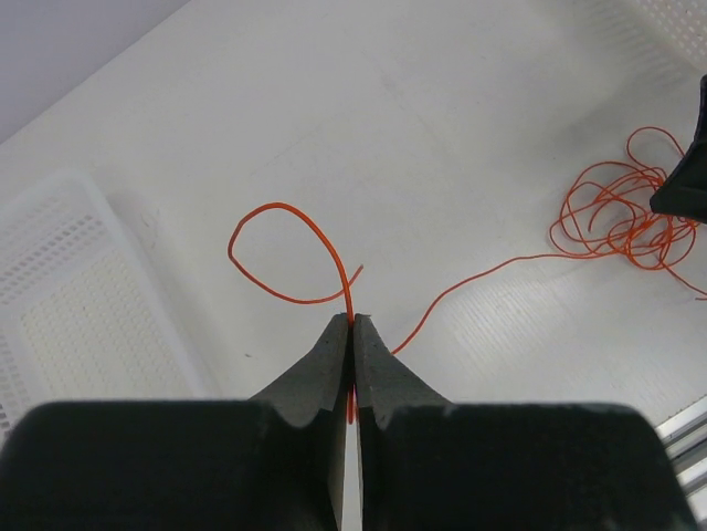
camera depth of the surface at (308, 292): 47.3 cm
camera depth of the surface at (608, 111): 43.2 cm
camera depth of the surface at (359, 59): 50.1 cm
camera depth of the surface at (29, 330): 54.3 cm
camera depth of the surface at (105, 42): 55.4 cm
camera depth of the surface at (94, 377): 51.7 cm
